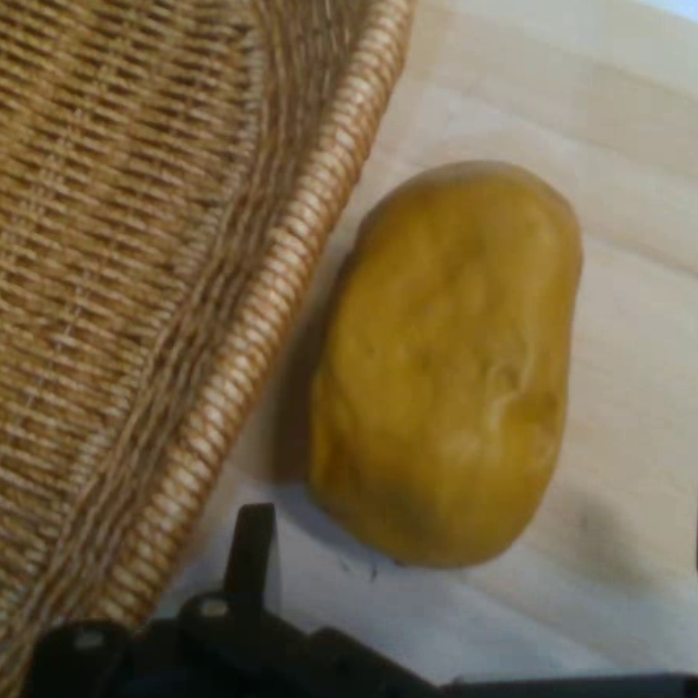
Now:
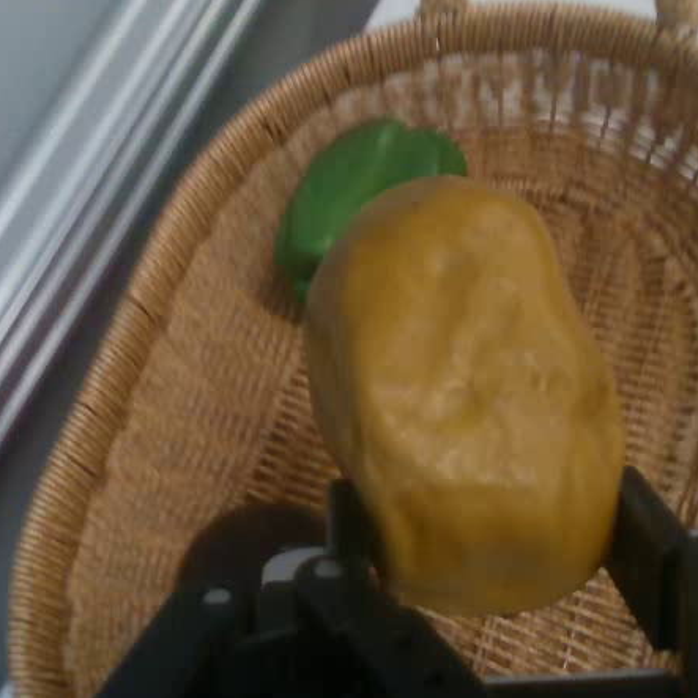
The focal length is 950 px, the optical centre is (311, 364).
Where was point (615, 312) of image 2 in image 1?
[148, 57]
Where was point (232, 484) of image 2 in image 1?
out of view
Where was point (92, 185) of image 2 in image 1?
out of view
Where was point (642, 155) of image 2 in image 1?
out of view
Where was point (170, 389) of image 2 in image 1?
out of view
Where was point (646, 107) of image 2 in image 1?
out of view
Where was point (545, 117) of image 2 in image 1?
out of view
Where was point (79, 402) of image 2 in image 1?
out of view
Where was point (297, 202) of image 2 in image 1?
out of view
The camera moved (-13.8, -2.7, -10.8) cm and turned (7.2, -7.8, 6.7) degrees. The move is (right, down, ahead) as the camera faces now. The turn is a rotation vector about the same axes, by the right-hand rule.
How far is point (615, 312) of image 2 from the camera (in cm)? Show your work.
Match in image 1: (148, 57)
Lens distortion: small
With the camera's turn undone = (148, 57) rotated by (-7.2, 7.8, -6.7) degrees = (256, 200)
Disparity in x = 256 - 615 = -359 px
Pixels from centre = 256 - 311 = -55 px
Depth = (focal length · move right - pixels from centre · move ahead) / disparity = (950 · (-13.8) - (-55) · (-10.8)) / (-359) = (-13110 - 594) / (-359) = -13704 / (-359) = 38.2 cm
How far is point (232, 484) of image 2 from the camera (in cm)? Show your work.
Match in image 1: out of view, so can't triangulate
Depth ≈ 39.4 cm
